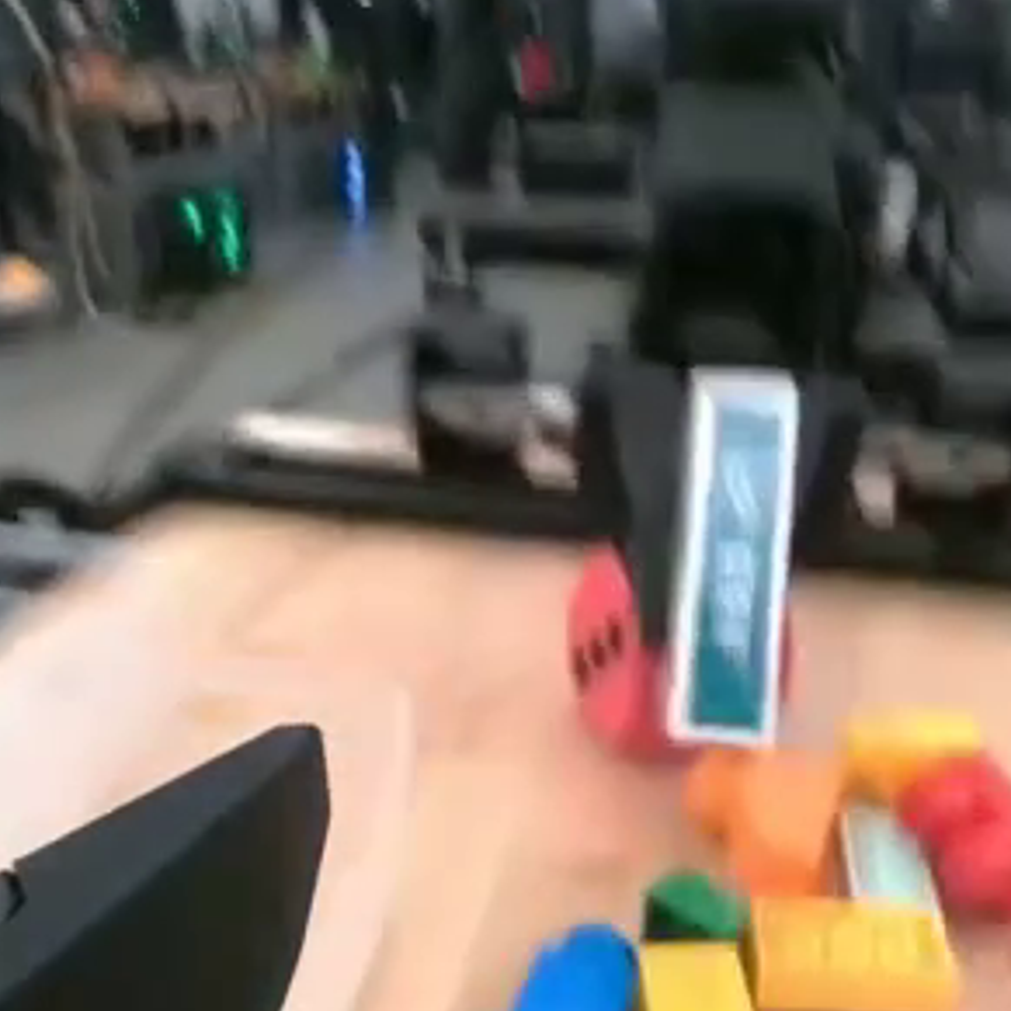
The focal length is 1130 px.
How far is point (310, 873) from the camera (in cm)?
10.3
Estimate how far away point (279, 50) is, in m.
5.24
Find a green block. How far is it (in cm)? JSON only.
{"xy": [696, 911], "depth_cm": 37.1}
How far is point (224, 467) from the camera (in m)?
0.76
